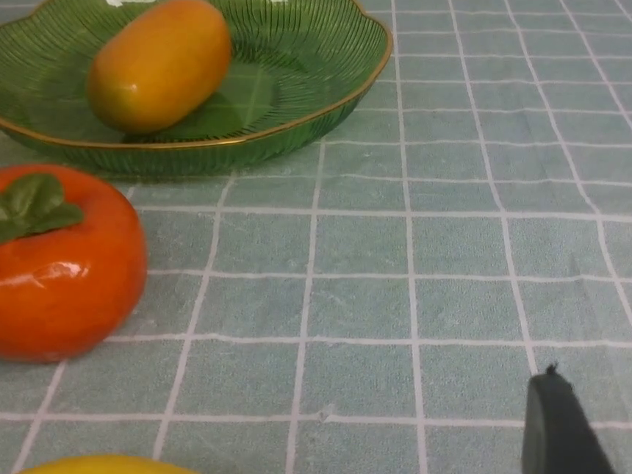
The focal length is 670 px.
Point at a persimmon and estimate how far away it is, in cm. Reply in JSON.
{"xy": [32, 262], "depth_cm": 23.6}
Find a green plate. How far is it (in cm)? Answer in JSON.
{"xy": [310, 43], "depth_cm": 47.2}
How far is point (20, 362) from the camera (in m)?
0.27
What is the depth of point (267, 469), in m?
0.24
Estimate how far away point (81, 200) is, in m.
0.27
